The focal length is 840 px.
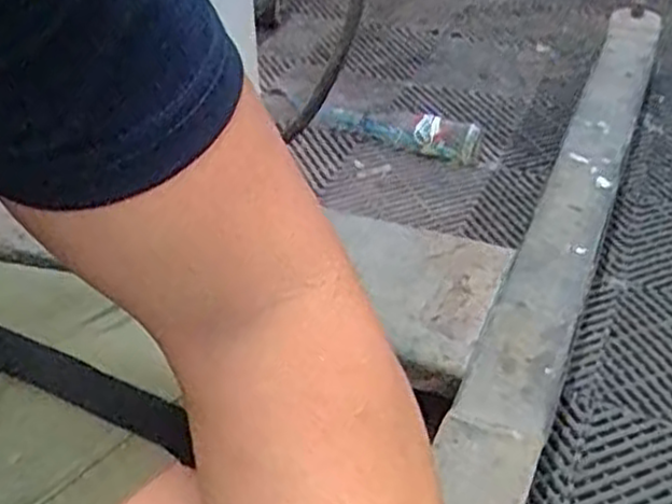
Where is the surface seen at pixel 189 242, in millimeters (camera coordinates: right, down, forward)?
(-54, -3, 310)

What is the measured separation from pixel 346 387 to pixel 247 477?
5.3 centimetres

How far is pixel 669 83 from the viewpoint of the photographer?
1.467m

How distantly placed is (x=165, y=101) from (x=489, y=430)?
45.5cm

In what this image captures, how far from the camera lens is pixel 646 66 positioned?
1.300 metres

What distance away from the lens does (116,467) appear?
38.6cm

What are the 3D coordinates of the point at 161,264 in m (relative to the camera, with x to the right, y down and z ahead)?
(-0.064, 0.005, 0.310)

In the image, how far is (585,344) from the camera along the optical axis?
89.4 cm

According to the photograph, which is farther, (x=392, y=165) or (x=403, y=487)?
(x=392, y=165)

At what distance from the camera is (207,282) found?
1.037ft

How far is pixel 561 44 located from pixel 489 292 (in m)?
0.821

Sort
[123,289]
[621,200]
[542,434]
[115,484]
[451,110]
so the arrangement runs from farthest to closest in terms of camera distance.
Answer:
1. [451,110]
2. [621,200]
3. [542,434]
4. [115,484]
5. [123,289]

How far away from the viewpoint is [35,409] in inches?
15.91

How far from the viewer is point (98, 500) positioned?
0.379 meters

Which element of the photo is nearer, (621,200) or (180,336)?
(180,336)

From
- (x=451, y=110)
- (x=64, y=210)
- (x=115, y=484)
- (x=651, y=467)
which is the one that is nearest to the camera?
(x=64, y=210)

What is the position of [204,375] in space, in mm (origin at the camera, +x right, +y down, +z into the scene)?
(-52, 49, 333)

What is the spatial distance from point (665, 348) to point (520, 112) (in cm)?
54.3

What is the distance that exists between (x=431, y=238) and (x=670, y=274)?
1.074 feet

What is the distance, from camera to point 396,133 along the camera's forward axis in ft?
4.051

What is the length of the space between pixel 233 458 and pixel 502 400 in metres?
0.401

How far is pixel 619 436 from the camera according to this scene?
2.599 feet

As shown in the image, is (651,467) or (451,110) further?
(451,110)
